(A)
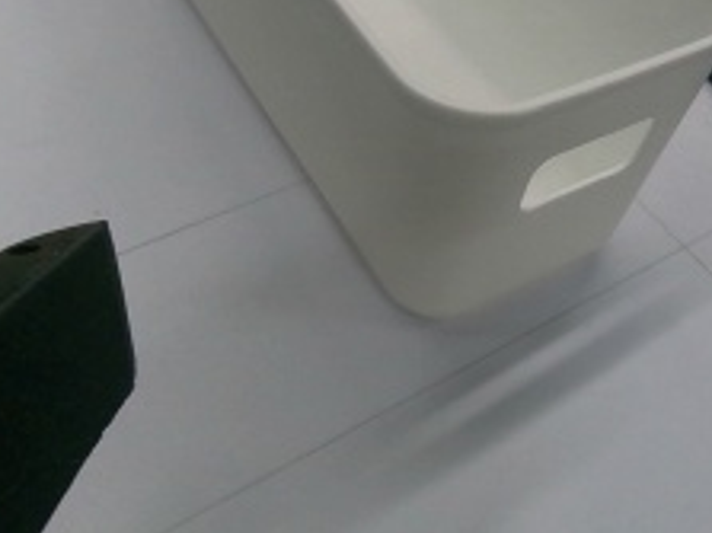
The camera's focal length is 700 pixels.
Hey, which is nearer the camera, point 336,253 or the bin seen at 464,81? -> point 336,253
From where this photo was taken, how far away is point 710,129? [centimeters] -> 27.7
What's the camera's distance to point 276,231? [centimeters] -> 24.4
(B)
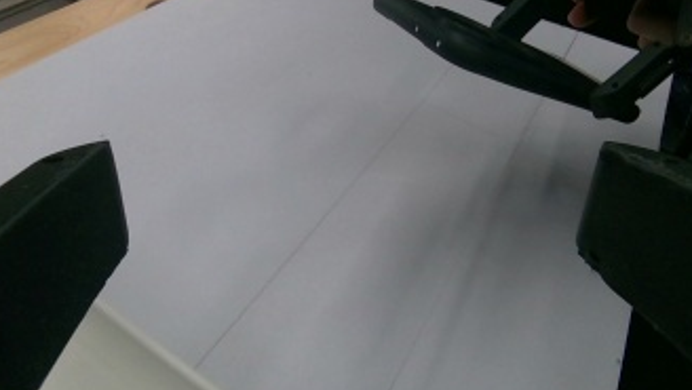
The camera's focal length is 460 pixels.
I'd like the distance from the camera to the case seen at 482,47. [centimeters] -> 19.4
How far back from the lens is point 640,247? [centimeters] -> 7.9
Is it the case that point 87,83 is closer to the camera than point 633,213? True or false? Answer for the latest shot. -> false
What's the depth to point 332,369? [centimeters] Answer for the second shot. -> 25.0
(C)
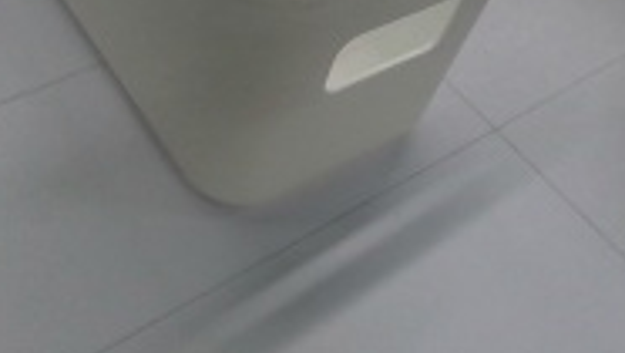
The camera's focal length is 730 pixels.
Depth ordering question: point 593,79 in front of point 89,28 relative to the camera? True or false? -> false
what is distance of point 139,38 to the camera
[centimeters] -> 20.1
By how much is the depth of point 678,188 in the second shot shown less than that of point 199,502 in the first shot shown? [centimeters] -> 11.6
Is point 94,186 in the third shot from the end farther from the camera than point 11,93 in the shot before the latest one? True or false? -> false
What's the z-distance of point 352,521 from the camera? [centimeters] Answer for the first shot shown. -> 18.4
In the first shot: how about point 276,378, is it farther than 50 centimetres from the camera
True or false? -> false
